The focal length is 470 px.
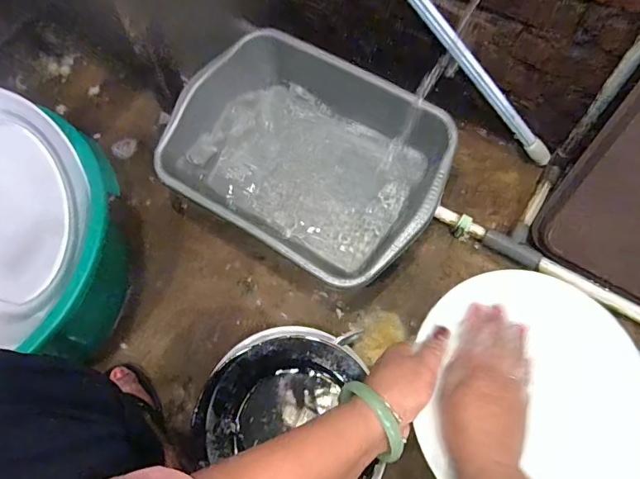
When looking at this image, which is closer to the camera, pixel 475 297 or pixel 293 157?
pixel 475 297

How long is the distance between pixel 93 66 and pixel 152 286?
0.493 m

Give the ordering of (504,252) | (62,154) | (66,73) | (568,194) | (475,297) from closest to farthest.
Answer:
(475,297), (62,154), (568,194), (504,252), (66,73)

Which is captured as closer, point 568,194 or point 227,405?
point 227,405

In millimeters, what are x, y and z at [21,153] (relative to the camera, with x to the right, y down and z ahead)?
(-338, -98, 528)

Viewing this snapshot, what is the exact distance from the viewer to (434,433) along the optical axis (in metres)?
0.408

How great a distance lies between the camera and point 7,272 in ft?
1.638

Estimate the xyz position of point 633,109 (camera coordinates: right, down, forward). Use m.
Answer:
(0.386, -0.160, 0.572)

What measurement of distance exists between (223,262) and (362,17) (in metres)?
0.480

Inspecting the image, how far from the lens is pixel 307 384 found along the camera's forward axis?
2.030ft

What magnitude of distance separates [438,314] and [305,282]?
316mm

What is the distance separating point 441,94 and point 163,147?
51.5cm

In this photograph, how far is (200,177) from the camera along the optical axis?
77.0cm

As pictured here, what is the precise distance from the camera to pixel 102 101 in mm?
911

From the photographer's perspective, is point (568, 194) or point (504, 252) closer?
point (568, 194)

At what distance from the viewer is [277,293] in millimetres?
734

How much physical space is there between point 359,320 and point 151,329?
32.1 cm

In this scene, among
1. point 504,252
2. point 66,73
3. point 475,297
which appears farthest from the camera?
point 66,73

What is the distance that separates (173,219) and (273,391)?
0.357 metres

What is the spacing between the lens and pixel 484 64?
0.727 meters

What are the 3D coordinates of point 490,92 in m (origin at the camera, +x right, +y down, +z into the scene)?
(0.273, -0.236, 0.743)

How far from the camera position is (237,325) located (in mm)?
722

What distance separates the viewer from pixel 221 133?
78.4 cm
